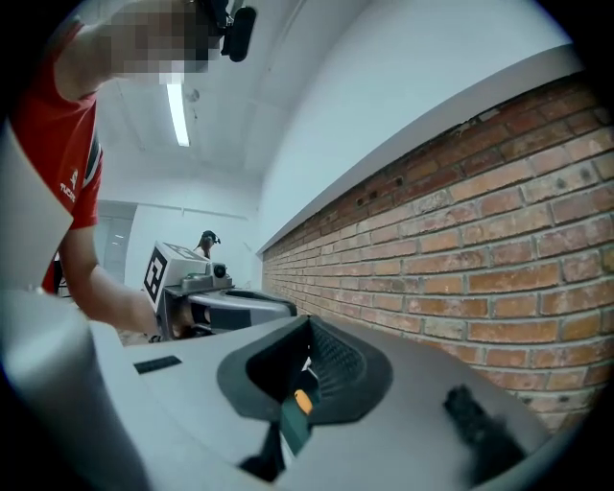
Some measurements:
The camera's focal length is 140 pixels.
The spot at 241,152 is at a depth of 7.5 feet.
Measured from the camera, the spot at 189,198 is 7.5 feet away.
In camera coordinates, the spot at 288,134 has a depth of 4.8 feet.
